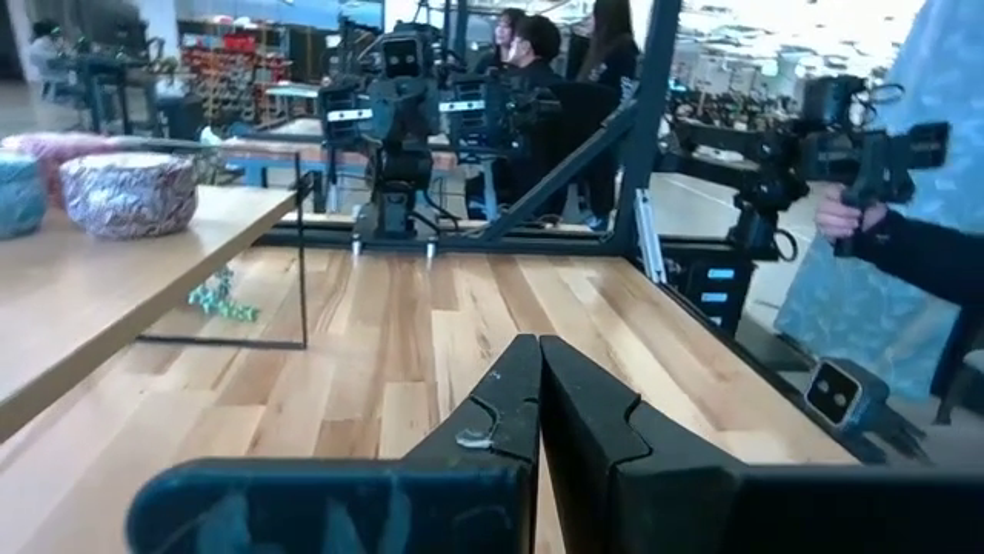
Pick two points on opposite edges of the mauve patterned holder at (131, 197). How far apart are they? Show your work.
True size: about 5.2 cm
Opposite edges: (126, 153), (133, 238)
Size in pixels = sqrt((133 - 126)^2 + (238 - 153)^2) = 85 px
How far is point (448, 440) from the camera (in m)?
0.06
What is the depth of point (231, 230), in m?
0.32
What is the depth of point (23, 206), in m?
0.27
